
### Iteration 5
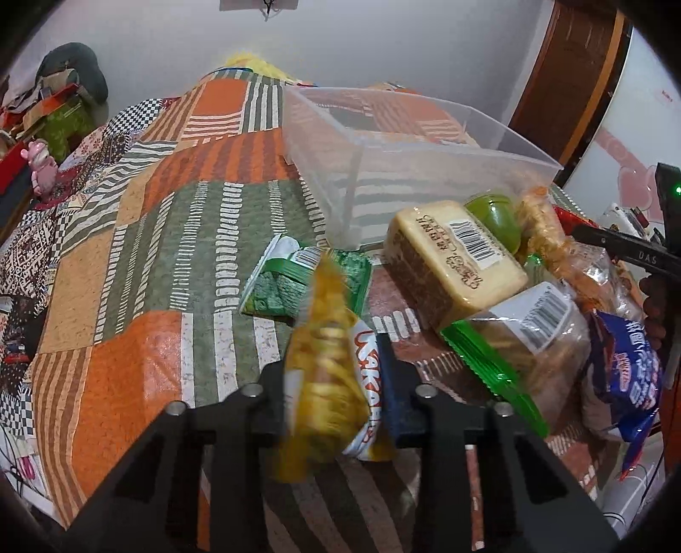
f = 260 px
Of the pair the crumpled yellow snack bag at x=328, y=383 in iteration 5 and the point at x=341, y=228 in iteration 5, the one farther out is the point at x=341, y=228 in iteration 5.

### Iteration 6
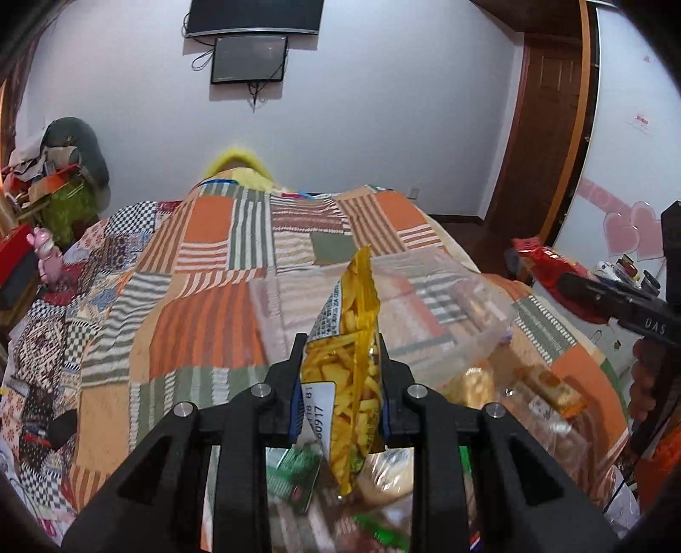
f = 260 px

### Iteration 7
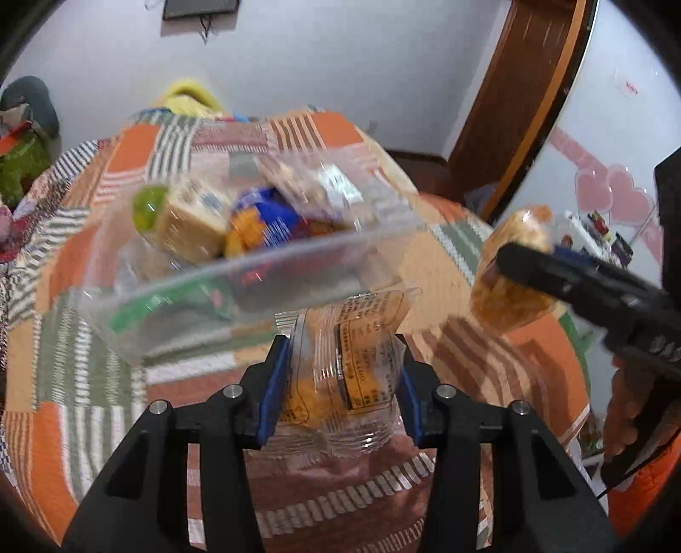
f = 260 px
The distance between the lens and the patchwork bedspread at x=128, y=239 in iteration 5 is 7.3 inches.
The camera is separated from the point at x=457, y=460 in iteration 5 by 1.9 inches.
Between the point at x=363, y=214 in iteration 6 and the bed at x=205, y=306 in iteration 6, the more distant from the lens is the point at x=363, y=214 in iteration 6.
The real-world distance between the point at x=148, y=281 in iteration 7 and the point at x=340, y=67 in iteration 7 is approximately 67.1 inches.
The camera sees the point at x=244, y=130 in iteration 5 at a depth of 16.9 inches.
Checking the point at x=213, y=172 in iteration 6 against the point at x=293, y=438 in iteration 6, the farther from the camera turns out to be the point at x=213, y=172 in iteration 6.
